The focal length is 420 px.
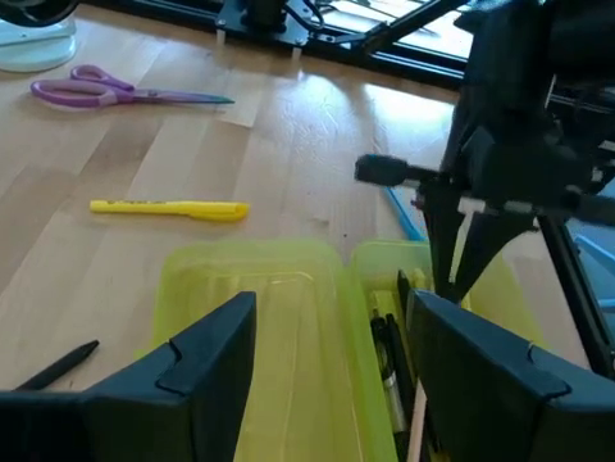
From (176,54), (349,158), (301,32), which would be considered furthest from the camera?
(301,32)

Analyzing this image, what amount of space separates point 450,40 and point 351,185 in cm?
38.8

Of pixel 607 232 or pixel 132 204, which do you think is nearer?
pixel 132 204

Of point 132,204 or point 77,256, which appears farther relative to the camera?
point 132,204

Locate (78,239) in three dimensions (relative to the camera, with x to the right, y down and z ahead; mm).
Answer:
(-187, 7, 327)

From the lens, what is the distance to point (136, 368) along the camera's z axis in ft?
0.209

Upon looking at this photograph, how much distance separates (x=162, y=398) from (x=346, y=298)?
0.982 feet

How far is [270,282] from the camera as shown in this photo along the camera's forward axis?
0.344 m

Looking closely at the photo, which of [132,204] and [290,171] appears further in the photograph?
[290,171]

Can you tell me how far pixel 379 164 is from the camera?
0.304m

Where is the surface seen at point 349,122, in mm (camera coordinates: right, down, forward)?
(51, -134, 519)

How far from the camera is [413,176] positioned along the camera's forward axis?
1.019ft

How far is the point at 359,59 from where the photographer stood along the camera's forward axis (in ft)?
1.998

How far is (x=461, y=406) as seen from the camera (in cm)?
7.8

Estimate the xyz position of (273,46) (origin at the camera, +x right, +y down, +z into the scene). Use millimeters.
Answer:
(-49, -260, 586)

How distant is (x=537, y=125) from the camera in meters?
0.280

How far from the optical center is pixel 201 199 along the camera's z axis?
38.4 centimetres

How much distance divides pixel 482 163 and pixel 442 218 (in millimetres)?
65

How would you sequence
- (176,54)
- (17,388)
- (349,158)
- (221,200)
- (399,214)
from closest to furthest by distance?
(17,388)
(221,200)
(399,214)
(349,158)
(176,54)

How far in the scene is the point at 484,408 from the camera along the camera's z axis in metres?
0.070

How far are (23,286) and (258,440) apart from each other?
203 millimetres

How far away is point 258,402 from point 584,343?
298 mm

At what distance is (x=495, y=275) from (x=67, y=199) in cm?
39.4
